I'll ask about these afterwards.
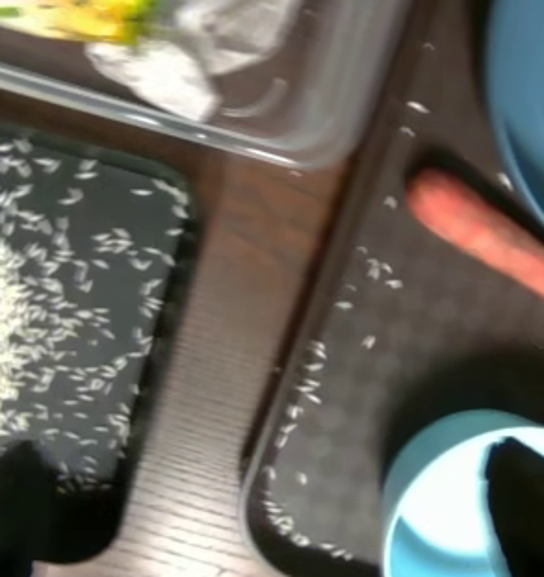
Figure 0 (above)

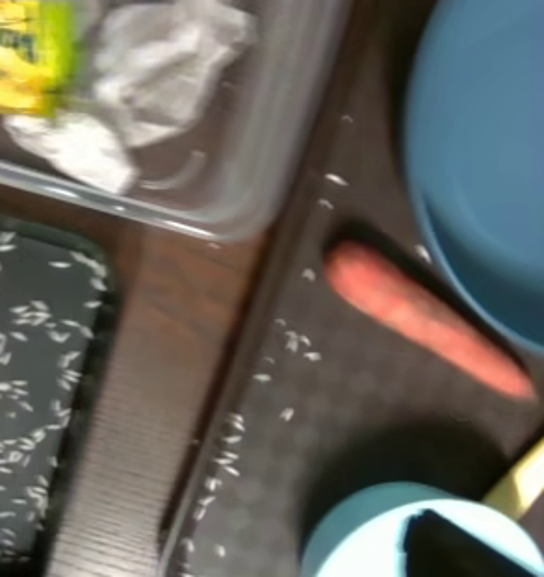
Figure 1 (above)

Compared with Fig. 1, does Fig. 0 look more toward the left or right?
Left.

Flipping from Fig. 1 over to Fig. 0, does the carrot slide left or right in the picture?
Right.

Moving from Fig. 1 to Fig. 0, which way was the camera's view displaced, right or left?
Left.

